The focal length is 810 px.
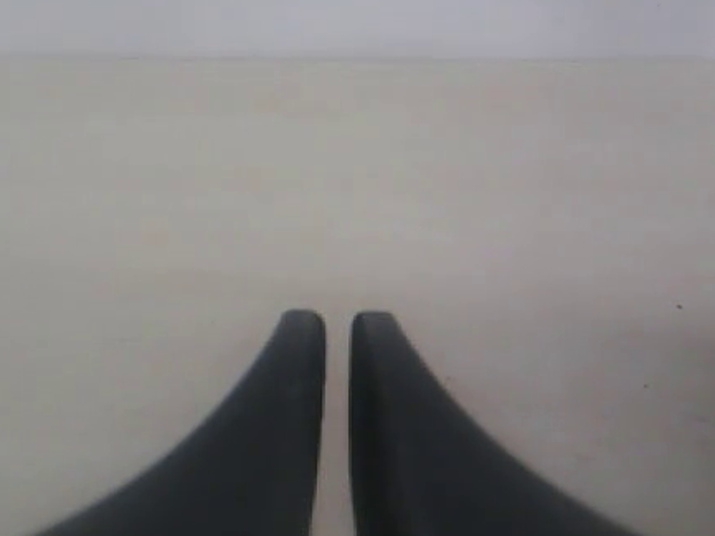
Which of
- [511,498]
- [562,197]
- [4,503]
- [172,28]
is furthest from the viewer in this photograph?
[172,28]

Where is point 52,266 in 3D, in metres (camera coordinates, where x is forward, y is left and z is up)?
(0.447, 0.167, 0.001)

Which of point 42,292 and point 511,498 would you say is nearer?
point 511,498

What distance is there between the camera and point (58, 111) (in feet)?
1.963

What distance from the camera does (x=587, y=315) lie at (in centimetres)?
41.4

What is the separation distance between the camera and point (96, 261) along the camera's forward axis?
0.451m

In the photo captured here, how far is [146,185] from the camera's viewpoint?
1.684 ft

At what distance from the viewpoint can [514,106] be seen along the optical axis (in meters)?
0.601

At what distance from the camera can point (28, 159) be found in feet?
1.772

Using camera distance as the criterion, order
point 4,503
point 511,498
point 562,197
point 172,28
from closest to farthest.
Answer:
point 511,498 → point 4,503 → point 562,197 → point 172,28

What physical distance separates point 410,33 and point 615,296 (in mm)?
323

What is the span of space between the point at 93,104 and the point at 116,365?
0.289m

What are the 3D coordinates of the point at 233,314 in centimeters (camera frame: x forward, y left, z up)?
(41.5, 6.3, -2.3)

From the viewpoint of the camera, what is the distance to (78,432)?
0.356 m

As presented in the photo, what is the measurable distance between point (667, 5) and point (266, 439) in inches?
25.68

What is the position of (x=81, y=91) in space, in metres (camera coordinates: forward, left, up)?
(0.624, 0.215, 0.138)

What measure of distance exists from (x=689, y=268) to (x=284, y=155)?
0.260 m

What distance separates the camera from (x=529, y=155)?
0.542 meters

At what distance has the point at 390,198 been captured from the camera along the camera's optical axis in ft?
1.642

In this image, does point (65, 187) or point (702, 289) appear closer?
point (702, 289)

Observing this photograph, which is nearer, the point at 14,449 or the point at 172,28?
the point at 14,449

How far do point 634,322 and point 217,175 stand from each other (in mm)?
269

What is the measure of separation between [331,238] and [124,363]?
138 millimetres
